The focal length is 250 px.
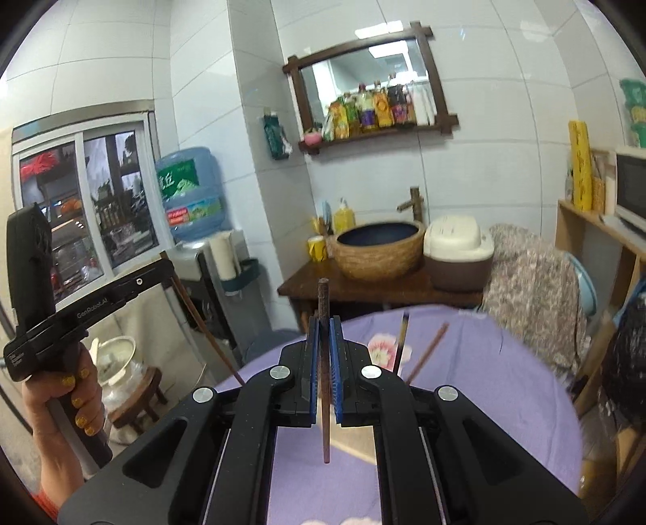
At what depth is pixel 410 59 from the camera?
80.5 centimetres

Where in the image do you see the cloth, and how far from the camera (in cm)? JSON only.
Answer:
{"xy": [485, 384], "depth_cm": 36.3}

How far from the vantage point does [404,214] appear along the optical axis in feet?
3.693

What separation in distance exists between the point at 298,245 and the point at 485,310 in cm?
84.7

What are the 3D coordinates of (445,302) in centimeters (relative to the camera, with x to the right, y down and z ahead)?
(38.0, 12.9, 69.9)

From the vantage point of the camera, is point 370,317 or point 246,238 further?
point 246,238

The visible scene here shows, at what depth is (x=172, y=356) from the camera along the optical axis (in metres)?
1.005

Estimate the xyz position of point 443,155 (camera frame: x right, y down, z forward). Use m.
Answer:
(0.534, -0.467, 0.939)

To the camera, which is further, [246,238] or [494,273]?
[246,238]

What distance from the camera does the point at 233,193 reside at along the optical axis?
1.003 m

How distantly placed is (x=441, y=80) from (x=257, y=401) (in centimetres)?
123.0

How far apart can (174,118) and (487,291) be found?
1611 millimetres

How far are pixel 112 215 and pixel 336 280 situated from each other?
1.097 metres

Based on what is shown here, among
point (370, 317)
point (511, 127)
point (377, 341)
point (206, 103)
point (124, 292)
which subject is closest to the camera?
point (124, 292)

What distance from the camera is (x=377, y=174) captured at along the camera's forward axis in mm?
1108

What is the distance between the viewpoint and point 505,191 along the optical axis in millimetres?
866

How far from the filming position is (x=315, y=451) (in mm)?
335

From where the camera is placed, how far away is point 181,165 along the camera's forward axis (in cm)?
79.8
